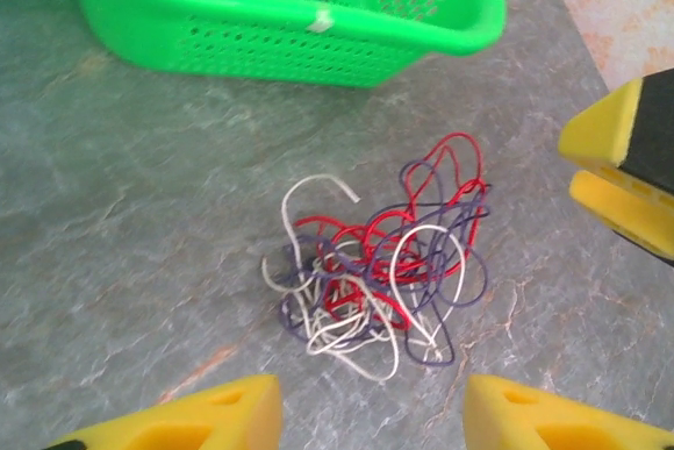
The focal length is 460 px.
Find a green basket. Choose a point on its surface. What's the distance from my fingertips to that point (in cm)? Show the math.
Where the fingertips would meet: at (372, 395), depth ≈ 9.4 cm
Green basket: at (323, 15), depth ≈ 19.9 cm
Ahead = object depth - fingertip depth = 19.9 - 9.4 = 10.5 cm
Right of the fingertips ≈ -2.0 cm
Down from the fingertips ≈ -12.7 cm
Total distance = √(ahead² + right² + down²) = √(10.5² + (-2.0)² + (-12.7)²) = 16.6 cm
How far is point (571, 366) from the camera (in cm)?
35.2
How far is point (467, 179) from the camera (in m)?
0.365
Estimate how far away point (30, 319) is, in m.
0.190
